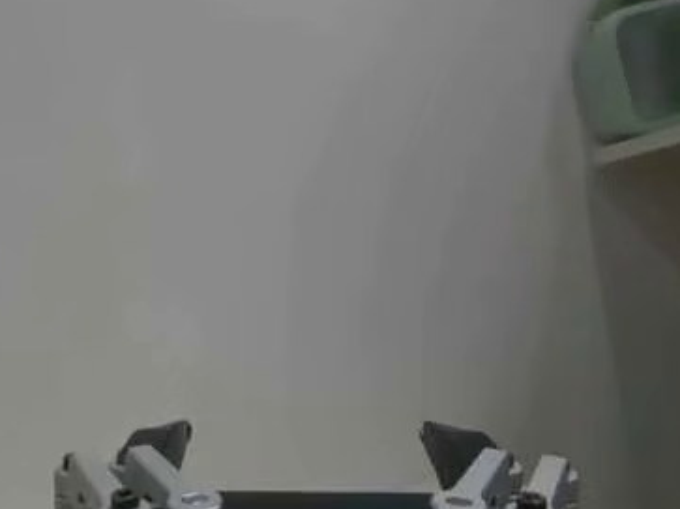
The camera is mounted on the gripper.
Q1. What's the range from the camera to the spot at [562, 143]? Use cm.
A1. around 72.2 cm

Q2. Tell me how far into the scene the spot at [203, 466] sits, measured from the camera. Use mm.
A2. around 570 mm

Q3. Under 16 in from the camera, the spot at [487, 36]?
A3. nope

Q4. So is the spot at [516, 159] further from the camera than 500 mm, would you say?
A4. yep

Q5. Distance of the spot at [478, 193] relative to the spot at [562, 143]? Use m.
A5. around 0.123 m

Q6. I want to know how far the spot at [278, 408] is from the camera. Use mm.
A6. around 599 mm

